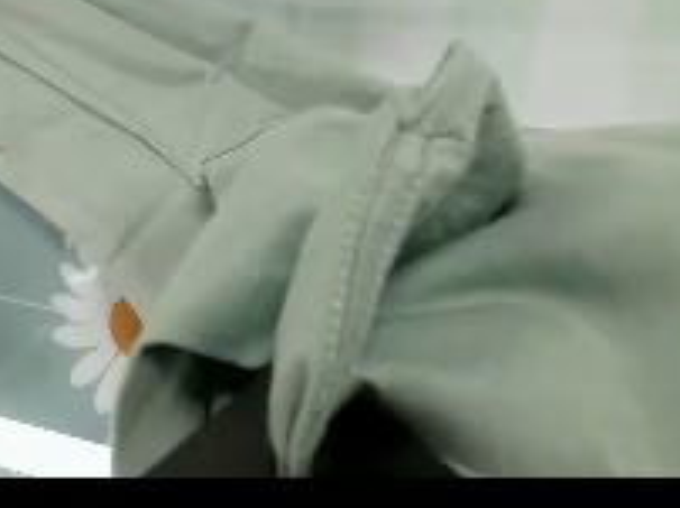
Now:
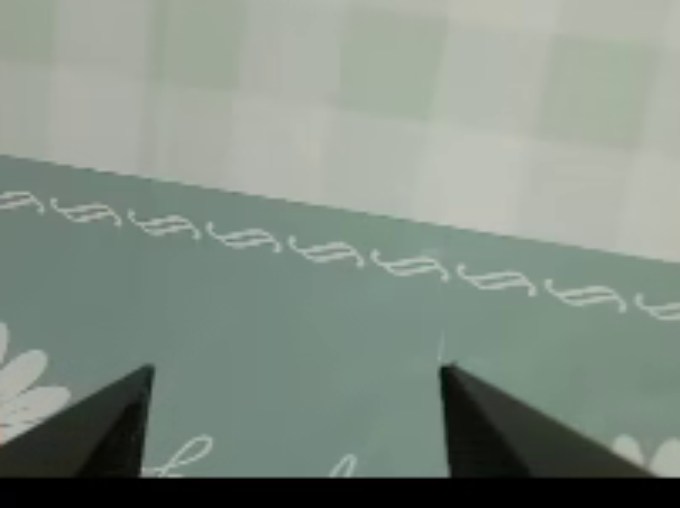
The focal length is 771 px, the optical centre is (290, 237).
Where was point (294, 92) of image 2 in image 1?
[405, 10]
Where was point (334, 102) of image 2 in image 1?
[441, 16]
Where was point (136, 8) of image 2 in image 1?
out of view
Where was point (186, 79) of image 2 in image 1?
[312, 6]
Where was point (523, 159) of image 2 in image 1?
[622, 56]
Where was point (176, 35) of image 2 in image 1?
out of view
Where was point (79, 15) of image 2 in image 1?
out of view
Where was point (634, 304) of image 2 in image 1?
out of view
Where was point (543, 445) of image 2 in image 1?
on the gripper
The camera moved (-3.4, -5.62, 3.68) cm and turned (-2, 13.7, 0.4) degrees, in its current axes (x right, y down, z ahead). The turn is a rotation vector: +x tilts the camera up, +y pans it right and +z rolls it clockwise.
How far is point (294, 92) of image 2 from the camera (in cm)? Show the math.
Match in image 1: (405, 10)
Lens distortion: small
Without the rotation = (405, 10) rotated by (2, -13.7, -0.4) degrees = (218, -18)
Disparity in y = -18 - 92 = -110 px
Pixels from centre = -18 - 237 = -255 px
Depth = (focal length * move down - pixels from centre * move ahead) / disparity = (771 * (-5.62) - (-255) * 3.68) / (-110) = (-4333.02 - (-938.4)) / (-110) = -3394.62 / (-110) = 30.9 cm
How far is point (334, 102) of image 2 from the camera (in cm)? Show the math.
Match in image 1: (441, 16)
Lens distortion: small
Without the rotation = (441, 16) rotated by (2, -13.7, -0.4) degrees = (254, -10)
Disparity in y = -10 - 102 = -112 px
Pixels from centre = -10 - 237 = -247 px
Depth = (focal length * move down - pixels from centre * move ahead) / disparity = (771 * (-5.62) - (-247) * 3.68) / (-112) = (-4333.02 - (-908.96)) / (-112) = -3424.06 / (-112) = 30.6 cm
